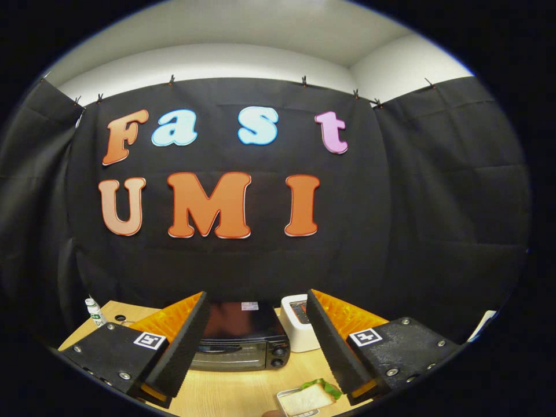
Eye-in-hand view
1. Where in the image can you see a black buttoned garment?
I'd need a view that shows the black buttoned garment, and this one doesn't.
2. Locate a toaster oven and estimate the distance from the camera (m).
(242, 341), 0.289 m
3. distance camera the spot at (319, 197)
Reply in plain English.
0.844 m, roughly.
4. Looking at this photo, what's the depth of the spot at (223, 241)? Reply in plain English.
Close to 0.738 m.
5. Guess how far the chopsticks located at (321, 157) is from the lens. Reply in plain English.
I'd need a view that shows the chopsticks, and this one doesn't.
